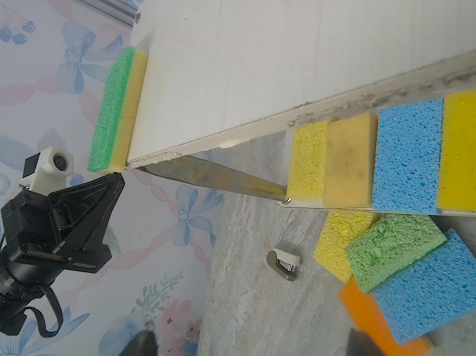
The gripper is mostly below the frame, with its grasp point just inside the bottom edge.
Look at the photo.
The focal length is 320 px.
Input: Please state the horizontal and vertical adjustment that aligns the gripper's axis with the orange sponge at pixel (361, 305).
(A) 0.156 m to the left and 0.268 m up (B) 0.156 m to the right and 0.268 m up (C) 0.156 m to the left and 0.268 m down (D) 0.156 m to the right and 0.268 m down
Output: D
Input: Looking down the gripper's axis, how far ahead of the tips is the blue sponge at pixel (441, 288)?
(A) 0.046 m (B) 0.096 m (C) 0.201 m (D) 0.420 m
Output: C
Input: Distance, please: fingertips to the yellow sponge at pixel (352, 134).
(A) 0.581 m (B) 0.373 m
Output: B
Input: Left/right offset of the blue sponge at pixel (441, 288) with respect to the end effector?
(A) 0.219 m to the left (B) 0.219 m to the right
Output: B
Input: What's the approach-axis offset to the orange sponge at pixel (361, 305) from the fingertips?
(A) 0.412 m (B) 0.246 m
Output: B
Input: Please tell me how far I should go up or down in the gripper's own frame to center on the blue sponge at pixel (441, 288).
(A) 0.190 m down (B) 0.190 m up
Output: A
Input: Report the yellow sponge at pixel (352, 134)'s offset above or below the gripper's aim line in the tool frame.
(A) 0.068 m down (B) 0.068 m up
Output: A
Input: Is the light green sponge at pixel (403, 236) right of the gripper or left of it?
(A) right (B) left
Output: A
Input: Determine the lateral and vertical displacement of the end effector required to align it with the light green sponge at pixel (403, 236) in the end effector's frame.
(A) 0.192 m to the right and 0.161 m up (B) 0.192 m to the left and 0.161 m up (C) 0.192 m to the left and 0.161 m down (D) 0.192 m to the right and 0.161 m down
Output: D
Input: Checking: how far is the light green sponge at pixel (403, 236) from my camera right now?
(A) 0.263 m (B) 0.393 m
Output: B
